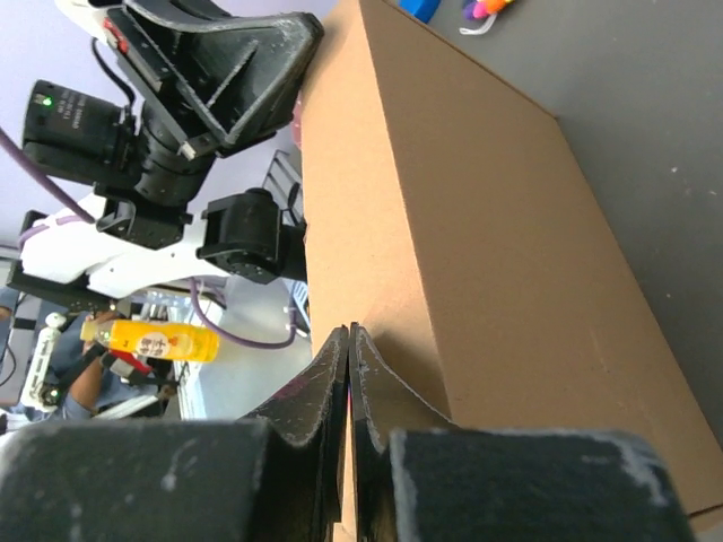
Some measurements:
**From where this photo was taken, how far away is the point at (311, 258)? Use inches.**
7.6 in

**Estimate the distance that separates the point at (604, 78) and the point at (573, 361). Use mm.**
226 mm

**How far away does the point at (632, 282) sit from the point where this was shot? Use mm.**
251 mm

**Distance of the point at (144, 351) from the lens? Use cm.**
75.4 cm

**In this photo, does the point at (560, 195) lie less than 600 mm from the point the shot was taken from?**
yes

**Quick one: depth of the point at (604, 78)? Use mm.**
296 mm

